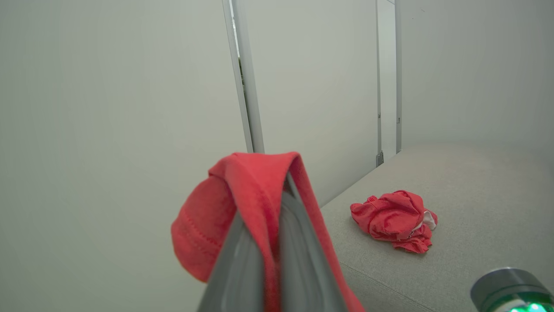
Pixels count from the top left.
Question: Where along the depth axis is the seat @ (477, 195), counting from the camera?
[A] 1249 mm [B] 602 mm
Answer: B

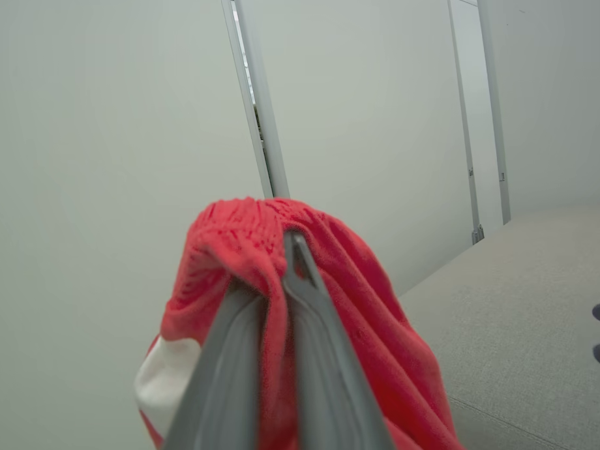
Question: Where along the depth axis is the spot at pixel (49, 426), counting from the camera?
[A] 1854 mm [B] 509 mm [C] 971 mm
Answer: B

